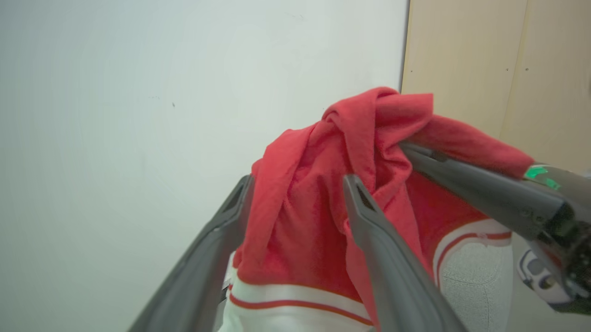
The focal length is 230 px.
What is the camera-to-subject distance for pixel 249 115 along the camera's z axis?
0.616 meters

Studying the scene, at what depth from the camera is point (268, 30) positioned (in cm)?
60.8

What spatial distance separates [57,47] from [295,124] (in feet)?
1.871

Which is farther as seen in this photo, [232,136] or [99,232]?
[232,136]

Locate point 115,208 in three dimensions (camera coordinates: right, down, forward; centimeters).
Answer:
(-34.3, 5.9, 42.2)

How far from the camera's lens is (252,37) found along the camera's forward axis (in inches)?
22.66

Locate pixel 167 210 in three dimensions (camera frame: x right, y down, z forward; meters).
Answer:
(-0.284, 0.073, 0.500)

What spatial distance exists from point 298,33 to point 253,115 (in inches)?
11.97

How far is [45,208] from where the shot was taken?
1.128 ft

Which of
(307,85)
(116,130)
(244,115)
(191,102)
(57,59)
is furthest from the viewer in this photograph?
(307,85)

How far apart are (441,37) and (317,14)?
0.694m

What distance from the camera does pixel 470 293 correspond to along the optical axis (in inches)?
14.09

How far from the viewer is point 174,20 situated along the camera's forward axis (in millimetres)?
434

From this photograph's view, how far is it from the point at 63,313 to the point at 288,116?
69.1 cm

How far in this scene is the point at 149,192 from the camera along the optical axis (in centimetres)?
46.4

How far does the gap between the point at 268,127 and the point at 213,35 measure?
0.885 ft

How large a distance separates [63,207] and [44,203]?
2.6 cm

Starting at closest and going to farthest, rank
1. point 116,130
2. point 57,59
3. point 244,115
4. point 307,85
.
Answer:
point 57,59 → point 116,130 → point 244,115 → point 307,85

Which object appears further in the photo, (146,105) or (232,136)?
(232,136)

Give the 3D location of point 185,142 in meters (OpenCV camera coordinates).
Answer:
(-0.244, -0.077, 0.501)

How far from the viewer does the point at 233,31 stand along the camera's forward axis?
21.07 inches

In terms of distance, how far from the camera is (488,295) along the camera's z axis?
13.94 inches
